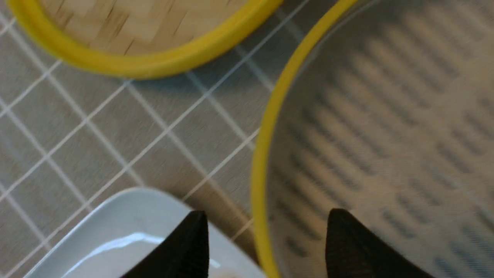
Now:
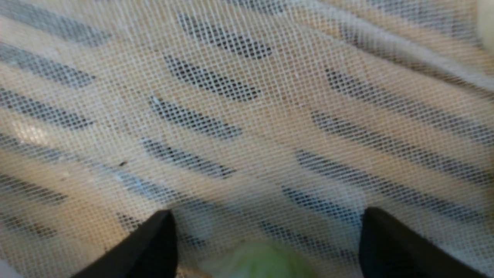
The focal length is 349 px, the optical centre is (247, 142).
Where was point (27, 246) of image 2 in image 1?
[314, 218]
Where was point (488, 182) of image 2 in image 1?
out of view
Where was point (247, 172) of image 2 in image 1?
[431, 219]
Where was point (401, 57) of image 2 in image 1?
out of view
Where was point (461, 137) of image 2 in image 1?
out of view
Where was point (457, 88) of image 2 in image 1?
out of view
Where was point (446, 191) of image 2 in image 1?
out of view
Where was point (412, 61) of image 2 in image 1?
out of view
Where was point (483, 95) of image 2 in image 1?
out of view
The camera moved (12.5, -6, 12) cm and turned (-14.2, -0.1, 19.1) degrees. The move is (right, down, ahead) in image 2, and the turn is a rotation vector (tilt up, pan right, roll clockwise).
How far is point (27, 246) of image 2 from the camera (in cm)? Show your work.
Same point in image 1: (314, 218)
Lens distortion: small
Without the rotation = (314, 218) rotated by (14.2, 0.1, -19.1) degrees = (320, 106)
Disparity in x = 320 - 27 = 293 px
Pixels from centre = 320 - 247 = 73 px
Depth = (focal length * move right - pixels from centre * move ahead) / disparity = (349 * 12.5 - 73 * 12) / 293 = (4362.5 - 876) / 293 = 3486.5 / 293 = 11.9 cm
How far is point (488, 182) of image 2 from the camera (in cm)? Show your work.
Same point in image 1: out of view, so can't triangulate
Depth ≈ 11.8 cm
